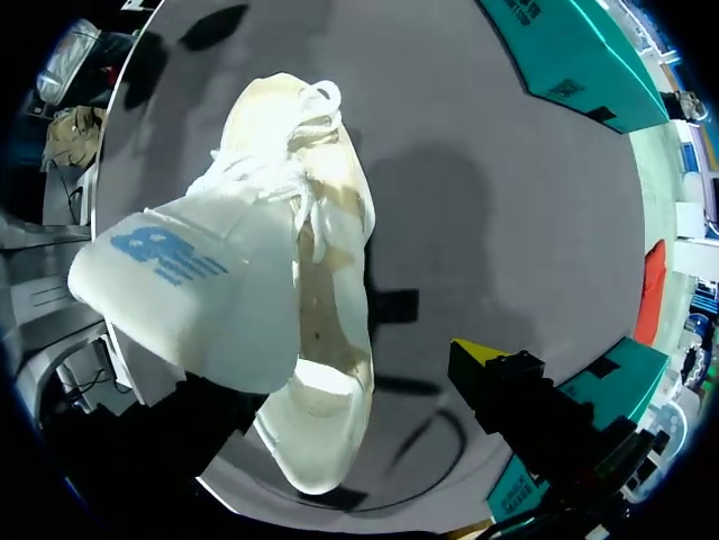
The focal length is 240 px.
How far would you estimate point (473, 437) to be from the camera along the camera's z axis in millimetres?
225

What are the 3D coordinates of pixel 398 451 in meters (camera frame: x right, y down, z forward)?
(0.042, 0.239, 0.222)

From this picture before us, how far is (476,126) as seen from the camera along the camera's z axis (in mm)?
186

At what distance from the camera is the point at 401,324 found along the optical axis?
0.666 feet

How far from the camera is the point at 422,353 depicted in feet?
0.679

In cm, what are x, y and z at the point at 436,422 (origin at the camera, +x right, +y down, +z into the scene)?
(8.3, 18.8, 21.8)

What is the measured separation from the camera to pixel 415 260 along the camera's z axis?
0.647 ft

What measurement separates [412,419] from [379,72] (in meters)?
0.359

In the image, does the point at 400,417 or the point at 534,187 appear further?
the point at 400,417

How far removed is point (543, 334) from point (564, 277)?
7.2 cm

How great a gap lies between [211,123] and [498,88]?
0.306 meters

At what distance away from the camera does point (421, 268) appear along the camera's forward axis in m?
0.198

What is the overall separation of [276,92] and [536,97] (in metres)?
0.288

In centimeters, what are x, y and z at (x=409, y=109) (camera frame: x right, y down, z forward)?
(4.1, -13.5, 18.3)

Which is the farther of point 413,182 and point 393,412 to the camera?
point 393,412

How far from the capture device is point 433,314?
20.3 cm

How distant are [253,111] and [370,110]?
10.4cm

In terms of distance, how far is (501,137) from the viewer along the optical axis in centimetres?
18.8

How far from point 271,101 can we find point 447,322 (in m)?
0.226

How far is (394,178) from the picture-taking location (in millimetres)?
190

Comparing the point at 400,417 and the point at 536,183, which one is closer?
the point at 536,183
